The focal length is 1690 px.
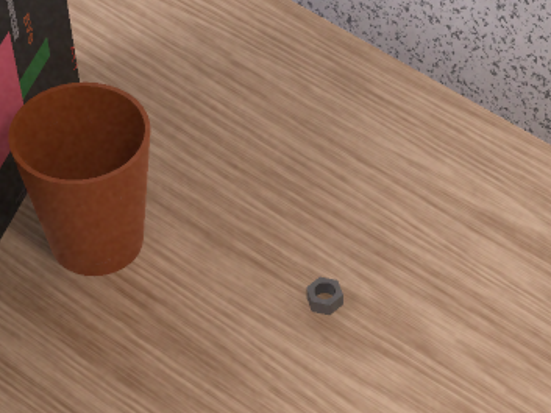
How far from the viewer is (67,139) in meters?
1.01

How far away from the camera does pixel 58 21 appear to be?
104.4 centimetres

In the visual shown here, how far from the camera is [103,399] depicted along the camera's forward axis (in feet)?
3.14

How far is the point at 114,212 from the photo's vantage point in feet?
3.18
